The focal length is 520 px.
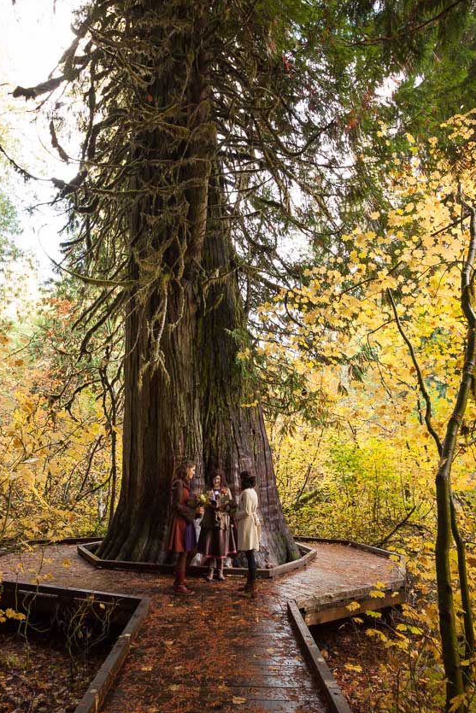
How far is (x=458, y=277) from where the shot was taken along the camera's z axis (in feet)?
23.2

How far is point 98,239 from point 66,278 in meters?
2.50

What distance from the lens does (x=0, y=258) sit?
1205 centimetres

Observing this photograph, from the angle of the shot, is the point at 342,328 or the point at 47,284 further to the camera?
the point at 47,284

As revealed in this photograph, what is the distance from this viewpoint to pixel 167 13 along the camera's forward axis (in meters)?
5.72

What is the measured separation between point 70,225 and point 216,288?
3.01m

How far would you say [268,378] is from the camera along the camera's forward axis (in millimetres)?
7856

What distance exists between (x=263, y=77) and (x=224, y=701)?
6633 mm

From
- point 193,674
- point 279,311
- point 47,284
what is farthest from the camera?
point 47,284

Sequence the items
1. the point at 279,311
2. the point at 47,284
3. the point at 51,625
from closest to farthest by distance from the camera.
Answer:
the point at 51,625 → the point at 279,311 → the point at 47,284

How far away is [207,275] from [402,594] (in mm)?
5359

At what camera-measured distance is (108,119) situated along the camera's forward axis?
7.79 m

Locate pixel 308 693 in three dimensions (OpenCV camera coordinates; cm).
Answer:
(51, 246, 398)

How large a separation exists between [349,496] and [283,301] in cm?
535

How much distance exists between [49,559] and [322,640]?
4037 mm

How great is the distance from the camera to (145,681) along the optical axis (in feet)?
13.3

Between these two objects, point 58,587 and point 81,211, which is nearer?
point 58,587

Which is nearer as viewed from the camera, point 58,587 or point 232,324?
point 58,587

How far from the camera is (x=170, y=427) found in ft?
25.2

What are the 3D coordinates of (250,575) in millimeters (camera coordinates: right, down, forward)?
(145, 2542, 6242)

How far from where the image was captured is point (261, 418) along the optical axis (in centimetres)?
866

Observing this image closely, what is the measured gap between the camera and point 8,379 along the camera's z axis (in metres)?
17.3

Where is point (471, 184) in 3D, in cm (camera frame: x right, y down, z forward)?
(199, -147, 439)
